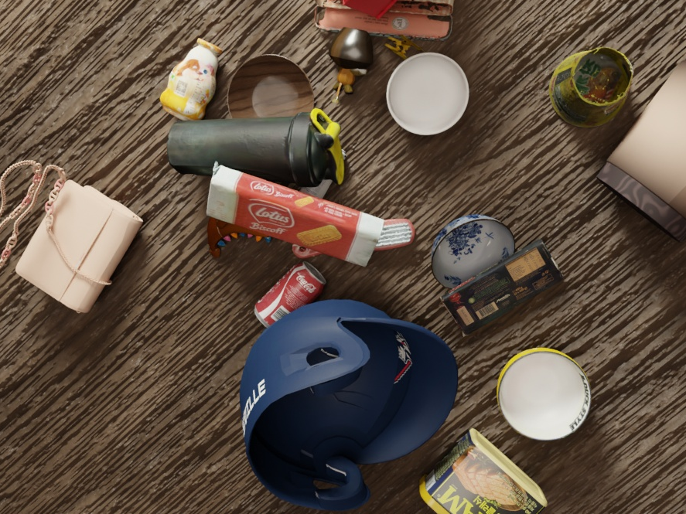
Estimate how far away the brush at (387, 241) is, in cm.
96.6
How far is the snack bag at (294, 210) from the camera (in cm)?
90.6
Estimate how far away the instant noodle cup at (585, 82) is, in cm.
87.5
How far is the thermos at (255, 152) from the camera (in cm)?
91.4
